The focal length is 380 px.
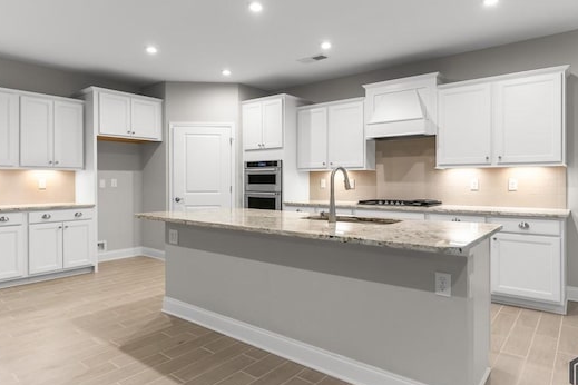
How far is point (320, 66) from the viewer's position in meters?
4.94

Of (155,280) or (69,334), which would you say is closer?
(69,334)

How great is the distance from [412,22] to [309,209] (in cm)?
254

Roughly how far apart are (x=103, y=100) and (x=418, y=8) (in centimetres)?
407

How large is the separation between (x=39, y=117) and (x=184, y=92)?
1.88 metres

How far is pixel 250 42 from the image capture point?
4109 mm

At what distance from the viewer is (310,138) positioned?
535 cm

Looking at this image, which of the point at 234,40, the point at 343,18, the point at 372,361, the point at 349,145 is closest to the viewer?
the point at 372,361

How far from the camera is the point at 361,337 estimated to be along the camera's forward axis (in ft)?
7.30

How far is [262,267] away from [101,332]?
4.75ft

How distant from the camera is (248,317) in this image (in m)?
2.84

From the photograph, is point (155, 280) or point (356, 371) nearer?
point (356, 371)

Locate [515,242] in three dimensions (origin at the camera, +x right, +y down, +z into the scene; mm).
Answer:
(2097, 458, 3464)

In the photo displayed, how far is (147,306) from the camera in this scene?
12.1 ft

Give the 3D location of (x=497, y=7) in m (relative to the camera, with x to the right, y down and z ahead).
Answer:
(1.78, -1.58, 3.14)

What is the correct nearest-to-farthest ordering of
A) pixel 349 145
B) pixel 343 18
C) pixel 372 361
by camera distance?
pixel 372 361 < pixel 343 18 < pixel 349 145

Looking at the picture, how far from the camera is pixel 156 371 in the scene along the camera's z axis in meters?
2.46

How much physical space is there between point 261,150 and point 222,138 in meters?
0.64

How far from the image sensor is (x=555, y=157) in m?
3.47

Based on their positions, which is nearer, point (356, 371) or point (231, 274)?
point (356, 371)

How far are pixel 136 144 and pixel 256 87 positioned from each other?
210 centimetres

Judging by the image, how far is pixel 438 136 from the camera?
4214 mm

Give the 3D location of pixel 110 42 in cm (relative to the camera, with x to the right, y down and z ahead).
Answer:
(-192, -162, 417)
